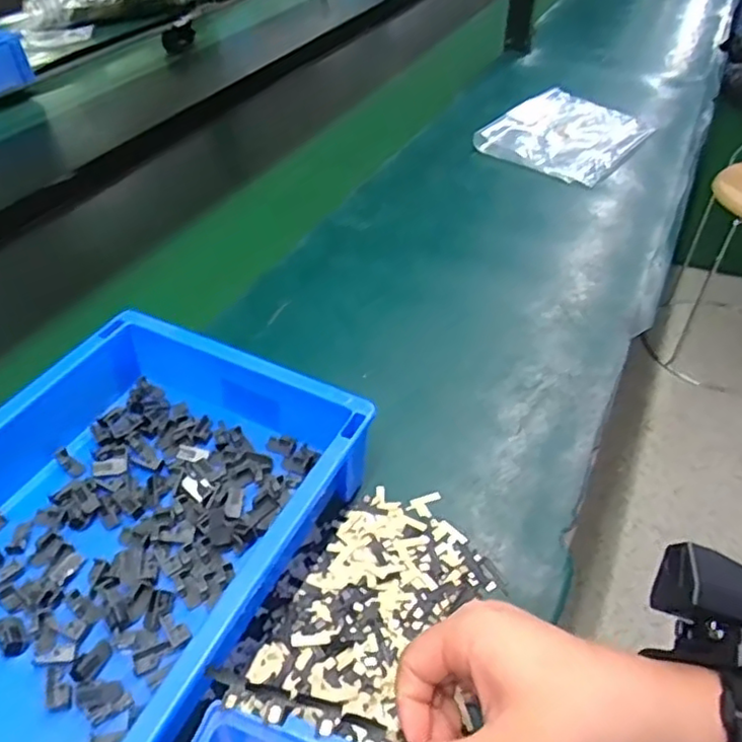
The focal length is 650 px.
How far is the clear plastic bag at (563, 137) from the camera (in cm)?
87.2
